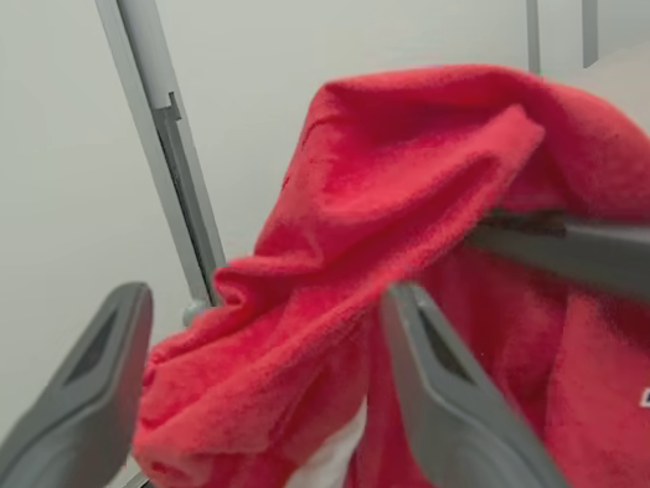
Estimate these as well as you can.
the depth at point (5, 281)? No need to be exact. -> 59 cm
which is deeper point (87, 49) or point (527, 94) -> Point (87, 49)
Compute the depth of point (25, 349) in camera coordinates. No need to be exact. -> 61 cm
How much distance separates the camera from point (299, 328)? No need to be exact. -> 13 cm
